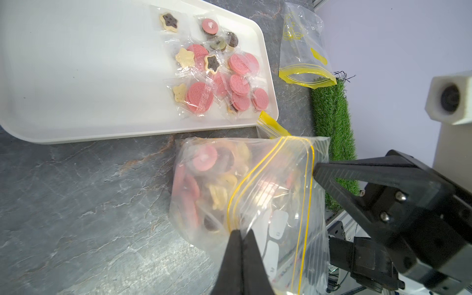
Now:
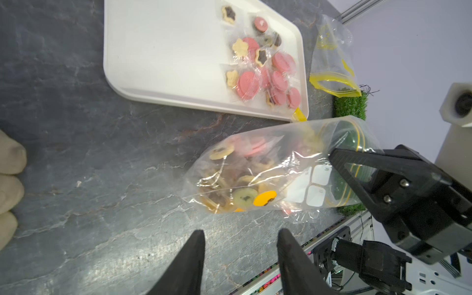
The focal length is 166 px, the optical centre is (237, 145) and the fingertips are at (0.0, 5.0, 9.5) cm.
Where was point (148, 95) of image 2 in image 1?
[68, 136]
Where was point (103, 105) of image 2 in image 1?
[14, 156]
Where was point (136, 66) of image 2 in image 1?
[51, 104]
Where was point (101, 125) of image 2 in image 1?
[13, 179]
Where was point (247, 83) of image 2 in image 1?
[198, 96]
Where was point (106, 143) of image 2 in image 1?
[22, 199]
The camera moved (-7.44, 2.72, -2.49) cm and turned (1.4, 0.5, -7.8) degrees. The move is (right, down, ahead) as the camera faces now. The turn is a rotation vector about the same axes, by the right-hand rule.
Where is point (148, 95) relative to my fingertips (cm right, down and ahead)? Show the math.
Match in image 1: (68, 136)
Lens distortion: small
Corrected for the turn = (68, 136) rotated by (-1.4, -0.5, 7.8) degrees = (68, 117)
Shift in x = 68 - 148 = -80 px
Pixels from centre = 68 - 237 = -169 px
Depth = (focal length * move right - pixels from centre * move ahead) / shift = (166 * (-7.44) - (-169) * (-2.49)) / (-80) = (-1235.04 - 420.81) / (-80) = -1655.85 / (-80) = 20.7 cm
Right of the camera ~ -11.2 cm
Down from the camera ~ -5.9 cm
From the fingertips = (right, down, depth) - fingertips = (-11.2, -5.9, 20.7) - (0.0, 5.0, 9.5) = (-11.2, -10.9, 11.2) cm
Between the fingers? no
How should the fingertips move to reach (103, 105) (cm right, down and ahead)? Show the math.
Match in image 1: (14, 156)
Lens distortion: small
Corrected for the turn = (14, 156) rotated by (-1.4, -0.5, 7.8) degrees = (10, 129)
Shift in x = 10 - 103 = -93 px
Pixels from centre = 10 - 237 = -227 px
Depth = (focal length * move right - pixels from centre * move ahead) / shift = (166 * (-7.44) - (-227) * (-2.49)) / (-93) = (-1235.04 - 565.23) / (-93) = -1800.27 / (-93) = 19.4 cm
Right of the camera ~ -15.7 cm
Down from the camera ~ -4.4 cm
From the fingertips = (right, down, depth) - fingertips = (-15.7, -4.4, 19.4) - (0.0, 5.0, 9.5) = (-15.7, -9.4, 9.9) cm
Between the fingers? no
